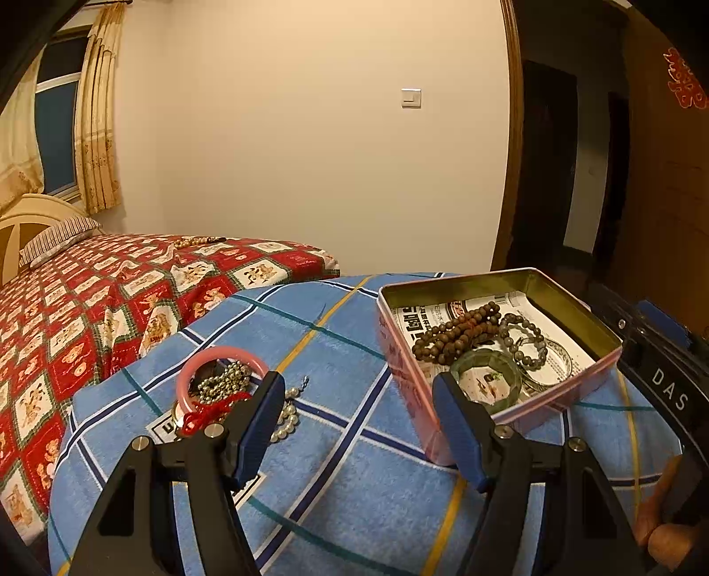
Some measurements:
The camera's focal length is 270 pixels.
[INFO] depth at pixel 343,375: 21.4 cm
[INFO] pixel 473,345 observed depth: 23.8 cm
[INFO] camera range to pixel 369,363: 22.8 cm
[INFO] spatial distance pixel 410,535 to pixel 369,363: 14.4 cm
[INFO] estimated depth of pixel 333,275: 56.0 cm
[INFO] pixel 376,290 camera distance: 31.5 cm
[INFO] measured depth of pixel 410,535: 10.7 cm
